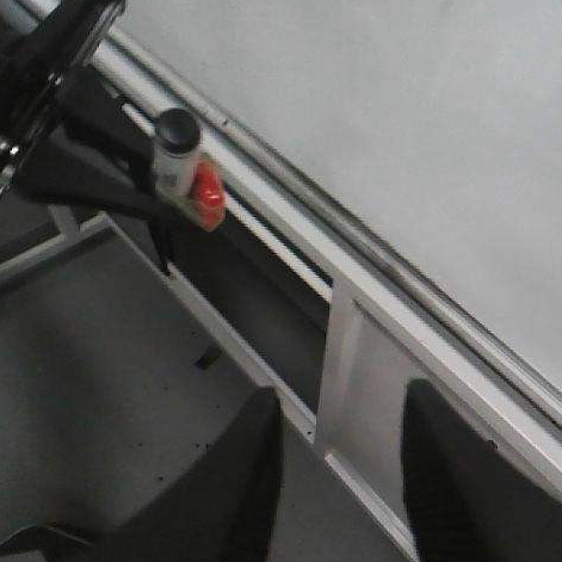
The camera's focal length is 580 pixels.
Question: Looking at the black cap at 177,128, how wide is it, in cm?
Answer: roughly 1.5 centimetres

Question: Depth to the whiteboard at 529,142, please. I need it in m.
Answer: roughly 0.226 metres

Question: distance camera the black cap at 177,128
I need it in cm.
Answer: roughly 21.2 centimetres

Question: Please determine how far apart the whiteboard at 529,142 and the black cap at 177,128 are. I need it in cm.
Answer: roughly 13.2 centimetres

